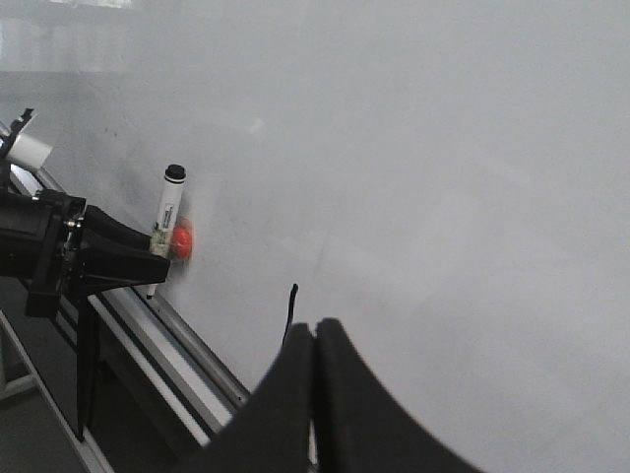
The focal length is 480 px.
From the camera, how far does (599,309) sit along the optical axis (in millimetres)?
191

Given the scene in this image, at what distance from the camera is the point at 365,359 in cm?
28.9

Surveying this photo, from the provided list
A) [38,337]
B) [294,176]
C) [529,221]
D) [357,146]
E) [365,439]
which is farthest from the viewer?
[38,337]

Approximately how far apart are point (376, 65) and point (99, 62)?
31.1 cm

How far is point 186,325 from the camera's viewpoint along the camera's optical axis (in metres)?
0.432

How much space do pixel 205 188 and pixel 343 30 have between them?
16.9cm

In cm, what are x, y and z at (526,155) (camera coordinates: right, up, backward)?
(8.5, 2.9, -19.9)

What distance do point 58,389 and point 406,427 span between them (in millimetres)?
824

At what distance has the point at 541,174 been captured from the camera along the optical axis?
19.6cm

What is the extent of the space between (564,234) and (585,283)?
0.021 meters

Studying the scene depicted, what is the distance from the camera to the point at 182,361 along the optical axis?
46.2 cm

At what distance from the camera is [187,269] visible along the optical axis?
411 mm

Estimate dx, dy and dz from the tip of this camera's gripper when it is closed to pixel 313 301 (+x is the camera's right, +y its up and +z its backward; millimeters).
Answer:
(-4, -16, -192)

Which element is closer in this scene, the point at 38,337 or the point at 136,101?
the point at 136,101

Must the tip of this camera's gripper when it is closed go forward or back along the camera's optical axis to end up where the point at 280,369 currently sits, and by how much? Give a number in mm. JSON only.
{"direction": "back", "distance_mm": 29}

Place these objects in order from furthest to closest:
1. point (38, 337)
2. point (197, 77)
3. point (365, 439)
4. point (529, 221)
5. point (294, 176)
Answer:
point (38, 337) > point (197, 77) > point (294, 176) > point (529, 221) > point (365, 439)

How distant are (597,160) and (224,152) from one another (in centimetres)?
23.4

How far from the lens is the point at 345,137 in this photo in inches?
10.35

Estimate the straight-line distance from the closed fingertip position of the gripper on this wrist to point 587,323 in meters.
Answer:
0.133

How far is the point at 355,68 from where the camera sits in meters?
0.249

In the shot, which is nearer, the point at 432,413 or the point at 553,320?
the point at 553,320

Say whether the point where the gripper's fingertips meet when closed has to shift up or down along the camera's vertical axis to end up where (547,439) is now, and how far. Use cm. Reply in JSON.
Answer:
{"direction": "down", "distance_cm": 6.3}

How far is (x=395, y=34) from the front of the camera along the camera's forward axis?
9.05 inches

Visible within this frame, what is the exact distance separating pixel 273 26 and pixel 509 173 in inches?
6.44

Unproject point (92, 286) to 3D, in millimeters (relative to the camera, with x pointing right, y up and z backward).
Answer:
(-169, -45, -362)

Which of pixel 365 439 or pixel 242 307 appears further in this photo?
pixel 242 307

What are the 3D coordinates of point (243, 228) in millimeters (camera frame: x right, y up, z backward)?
(-54, -1, -344)
